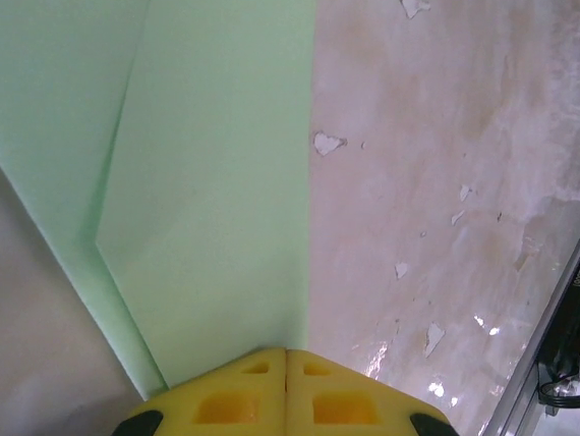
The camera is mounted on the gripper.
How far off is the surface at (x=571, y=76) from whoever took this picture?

23.6 centimeters

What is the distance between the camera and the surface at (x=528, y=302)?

24.3 centimeters

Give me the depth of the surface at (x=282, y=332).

9.3 centimeters

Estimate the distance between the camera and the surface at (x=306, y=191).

9.3 centimeters

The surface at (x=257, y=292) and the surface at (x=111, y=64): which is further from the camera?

the surface at (x=257, y=292)

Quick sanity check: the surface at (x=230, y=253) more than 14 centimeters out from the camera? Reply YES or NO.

NO

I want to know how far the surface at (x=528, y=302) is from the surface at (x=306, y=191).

21.4 centimeters

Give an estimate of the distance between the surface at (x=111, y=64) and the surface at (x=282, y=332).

6.5 centimeters

